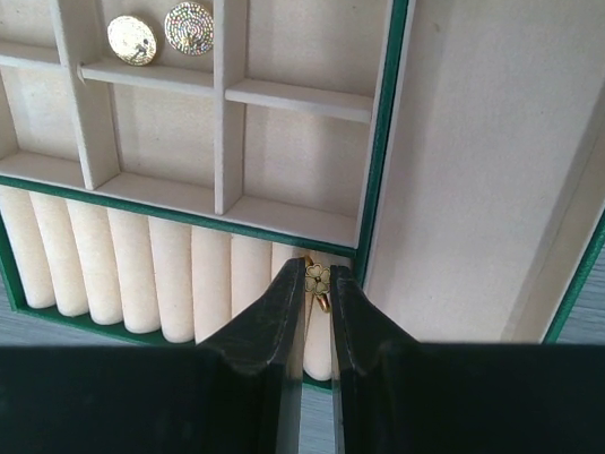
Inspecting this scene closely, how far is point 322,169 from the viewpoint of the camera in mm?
149

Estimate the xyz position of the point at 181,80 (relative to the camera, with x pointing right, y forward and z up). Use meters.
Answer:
(-0.037, 0.137, 0.045)

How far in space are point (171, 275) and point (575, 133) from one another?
146 mm

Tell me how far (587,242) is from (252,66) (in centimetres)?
11.2

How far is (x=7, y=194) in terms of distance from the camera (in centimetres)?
17.4

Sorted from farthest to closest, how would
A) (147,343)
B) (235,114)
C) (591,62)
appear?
(147,343)
(235,114)
(591,62)

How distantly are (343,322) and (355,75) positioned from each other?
0.076m

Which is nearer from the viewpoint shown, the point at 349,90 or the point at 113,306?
the point at 349,90

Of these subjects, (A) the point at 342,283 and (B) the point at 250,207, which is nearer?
(A) the point at 342,283

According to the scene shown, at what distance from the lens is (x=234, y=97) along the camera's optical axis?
0.131m

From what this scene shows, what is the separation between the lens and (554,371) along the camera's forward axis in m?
0.033

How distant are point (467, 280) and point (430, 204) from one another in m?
0.033

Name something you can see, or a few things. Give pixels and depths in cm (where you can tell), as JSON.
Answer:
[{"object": "green compartment tray", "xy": [382, 121], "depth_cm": 12.0}, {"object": "ring rolls", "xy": [132, 270]}]

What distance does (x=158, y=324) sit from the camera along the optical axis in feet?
0.625

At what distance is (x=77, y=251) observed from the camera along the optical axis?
0.592ft

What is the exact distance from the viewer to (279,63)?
0.448 feet

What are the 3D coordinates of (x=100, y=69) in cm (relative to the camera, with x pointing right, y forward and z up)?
(-6.4, 14.2, 5.0)

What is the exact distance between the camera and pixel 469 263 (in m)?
0.153
